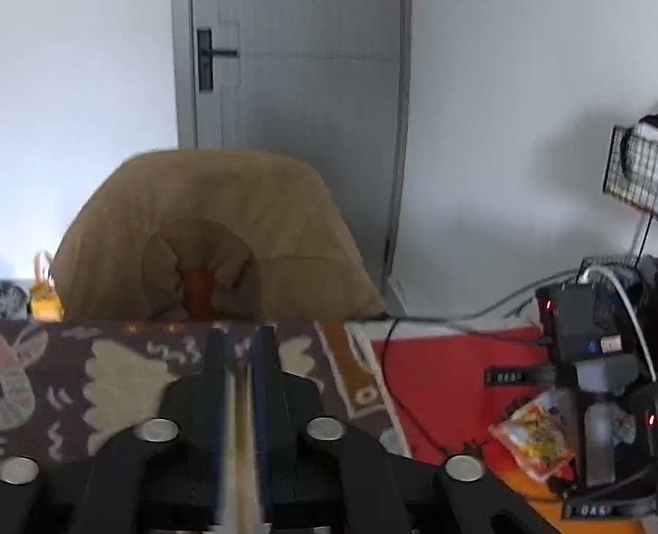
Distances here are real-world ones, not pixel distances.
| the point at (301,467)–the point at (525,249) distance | 101.4 centimeters |
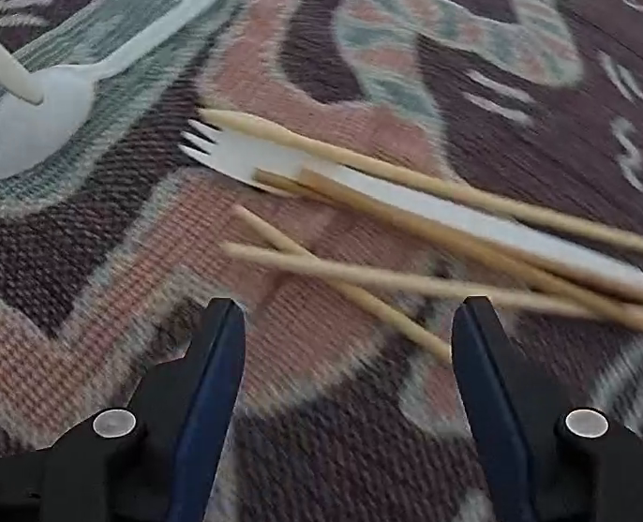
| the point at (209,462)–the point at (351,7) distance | 22.5 centimeters |
